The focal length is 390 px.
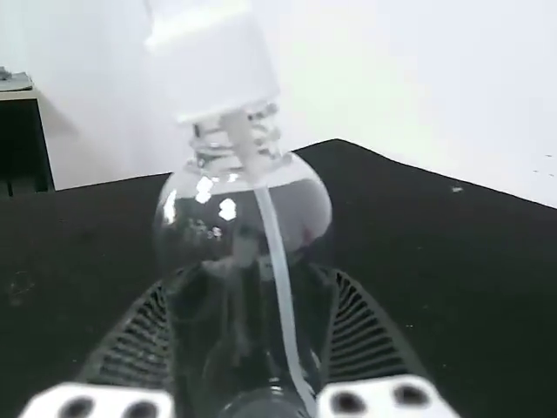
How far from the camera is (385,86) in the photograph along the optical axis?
1.467ft

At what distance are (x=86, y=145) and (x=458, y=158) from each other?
4.625 feet

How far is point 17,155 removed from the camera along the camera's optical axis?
1.40m

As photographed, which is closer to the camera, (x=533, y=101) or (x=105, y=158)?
(x=533, y=101)

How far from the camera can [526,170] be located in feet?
1.14

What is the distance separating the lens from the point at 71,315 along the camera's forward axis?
174mm

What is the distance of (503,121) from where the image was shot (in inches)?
13.98

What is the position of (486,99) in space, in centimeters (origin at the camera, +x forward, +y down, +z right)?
(36.3, -9.7, 19.6)

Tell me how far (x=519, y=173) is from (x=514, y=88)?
0.243 feet

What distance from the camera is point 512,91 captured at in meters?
0.34

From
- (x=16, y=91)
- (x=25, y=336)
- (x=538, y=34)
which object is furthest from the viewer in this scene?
(x=16, y=91)

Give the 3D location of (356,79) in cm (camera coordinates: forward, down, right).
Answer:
(47.6, -15.2, 10.0)

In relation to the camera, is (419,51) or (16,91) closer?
(419,51)

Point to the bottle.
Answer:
(247, 214)

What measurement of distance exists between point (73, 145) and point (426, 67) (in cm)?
139.4

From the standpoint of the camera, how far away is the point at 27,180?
1.44 meters

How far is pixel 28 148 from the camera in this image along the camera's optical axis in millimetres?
1402

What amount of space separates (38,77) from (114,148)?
33.7cm
